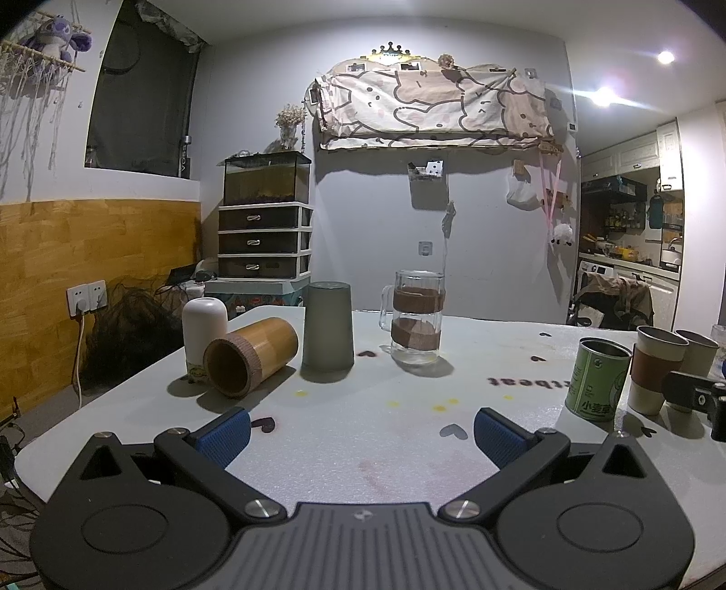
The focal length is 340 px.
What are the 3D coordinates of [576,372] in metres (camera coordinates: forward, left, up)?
(0.340, -0.251, -0.047)

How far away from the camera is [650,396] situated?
303mm

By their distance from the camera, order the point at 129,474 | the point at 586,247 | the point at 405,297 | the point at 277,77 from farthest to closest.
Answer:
the point at 586,247, the point at 277,77, the point at 405,297, the point at 129,474

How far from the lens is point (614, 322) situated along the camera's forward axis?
1166mm

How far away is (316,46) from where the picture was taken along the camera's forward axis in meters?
1.08

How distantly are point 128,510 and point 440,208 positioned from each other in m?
1.33

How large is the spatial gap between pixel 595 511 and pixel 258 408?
0.34 meters

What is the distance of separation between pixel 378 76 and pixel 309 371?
49.61 inches

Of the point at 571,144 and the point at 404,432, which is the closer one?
the point at 404,432

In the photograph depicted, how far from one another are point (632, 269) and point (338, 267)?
7.413ft

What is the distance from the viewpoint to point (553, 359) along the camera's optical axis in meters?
0.51

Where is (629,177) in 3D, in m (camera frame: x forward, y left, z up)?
(1.967, -2.241, 1.301)

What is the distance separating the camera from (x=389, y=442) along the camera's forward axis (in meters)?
0.30

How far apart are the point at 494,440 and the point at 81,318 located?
3.583 feet

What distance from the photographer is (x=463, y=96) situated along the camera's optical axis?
41.28 inches

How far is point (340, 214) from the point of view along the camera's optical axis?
128.9 cm

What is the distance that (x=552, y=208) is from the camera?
1125mm

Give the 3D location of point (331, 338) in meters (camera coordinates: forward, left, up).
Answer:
(0.449, 0.040, -0.008)

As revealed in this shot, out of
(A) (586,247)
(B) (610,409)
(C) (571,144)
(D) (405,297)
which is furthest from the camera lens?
(A) (586,247)

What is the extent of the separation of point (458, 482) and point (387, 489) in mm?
58

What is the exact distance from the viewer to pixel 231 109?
1206 millimetres

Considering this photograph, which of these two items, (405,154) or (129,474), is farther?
(405,154)
